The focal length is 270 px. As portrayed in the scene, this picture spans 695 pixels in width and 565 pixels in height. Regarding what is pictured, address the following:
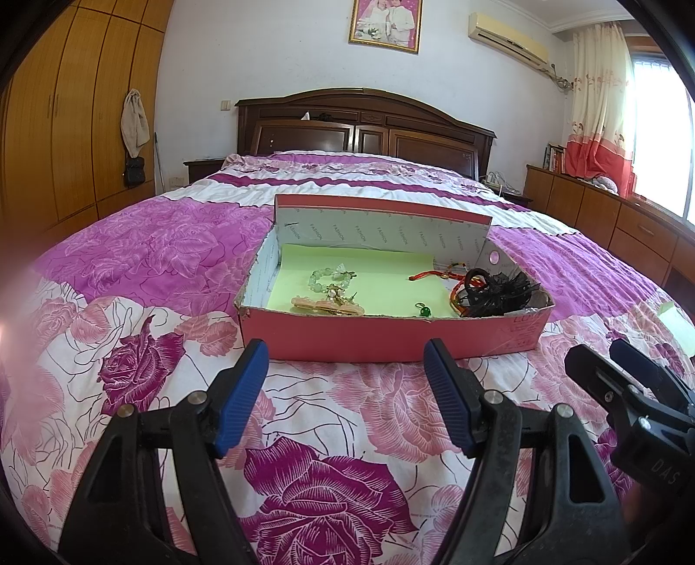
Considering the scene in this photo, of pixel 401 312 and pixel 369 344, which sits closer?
pixel 369 344

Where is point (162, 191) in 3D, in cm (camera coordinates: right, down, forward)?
(-164.7, -78.8, 193.4)

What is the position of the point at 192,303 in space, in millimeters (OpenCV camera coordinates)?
(-143, 24, 225)

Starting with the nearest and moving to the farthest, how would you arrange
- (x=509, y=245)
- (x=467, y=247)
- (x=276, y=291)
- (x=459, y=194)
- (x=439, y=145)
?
(x=276, y=291) < (x=467, y=247) < (x=509, y=245) < (x=459, y=194) < (x=439, y=145)

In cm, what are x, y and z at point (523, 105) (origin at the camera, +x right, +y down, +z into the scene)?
(161.3, -153.5, 159.3)

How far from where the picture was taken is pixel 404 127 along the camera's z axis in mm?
1758

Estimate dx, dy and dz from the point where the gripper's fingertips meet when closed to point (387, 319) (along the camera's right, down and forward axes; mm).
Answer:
(29, -8, 36)

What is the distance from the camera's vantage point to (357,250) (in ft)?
1.058

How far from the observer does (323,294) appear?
266 millimetres

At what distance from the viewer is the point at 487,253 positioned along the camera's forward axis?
1.038 ft

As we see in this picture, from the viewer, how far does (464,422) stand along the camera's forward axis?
0.064 m

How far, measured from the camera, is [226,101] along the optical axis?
1.633 metres

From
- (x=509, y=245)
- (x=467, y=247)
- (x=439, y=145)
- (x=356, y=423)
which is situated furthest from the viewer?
(x=439, y=145)

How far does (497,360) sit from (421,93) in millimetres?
2133

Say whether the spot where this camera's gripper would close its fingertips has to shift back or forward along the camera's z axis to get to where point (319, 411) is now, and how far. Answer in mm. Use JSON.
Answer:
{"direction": "forward", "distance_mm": 19}

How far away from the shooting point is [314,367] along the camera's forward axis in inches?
7.18

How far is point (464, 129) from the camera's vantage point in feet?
5.701

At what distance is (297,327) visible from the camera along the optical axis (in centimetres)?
16.9

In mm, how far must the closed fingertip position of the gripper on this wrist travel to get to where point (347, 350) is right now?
54

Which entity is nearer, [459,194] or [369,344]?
[369,344]

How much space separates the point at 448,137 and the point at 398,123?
41.6 centimetres

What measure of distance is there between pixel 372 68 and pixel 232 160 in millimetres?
1264

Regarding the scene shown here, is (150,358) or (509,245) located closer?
(150,358)

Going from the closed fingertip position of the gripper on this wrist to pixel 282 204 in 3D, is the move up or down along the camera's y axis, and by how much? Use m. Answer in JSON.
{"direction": "up", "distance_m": 0.116}

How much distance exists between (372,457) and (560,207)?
2246mm

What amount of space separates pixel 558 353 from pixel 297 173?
45.18 inches

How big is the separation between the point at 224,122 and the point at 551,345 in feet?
7.612
